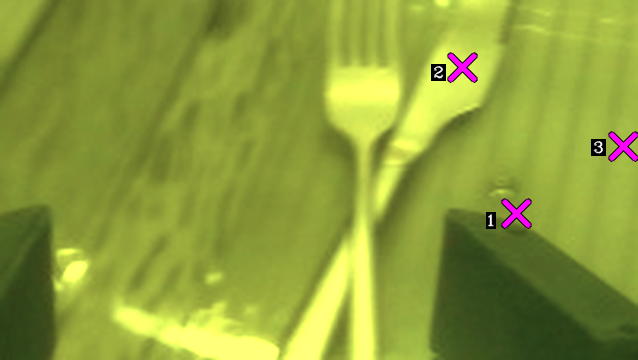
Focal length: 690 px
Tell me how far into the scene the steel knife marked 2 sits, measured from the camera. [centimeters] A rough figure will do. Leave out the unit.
25
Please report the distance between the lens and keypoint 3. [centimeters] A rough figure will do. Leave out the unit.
23
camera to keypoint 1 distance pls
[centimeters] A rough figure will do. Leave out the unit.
22
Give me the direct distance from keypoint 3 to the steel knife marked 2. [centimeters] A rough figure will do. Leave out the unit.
5
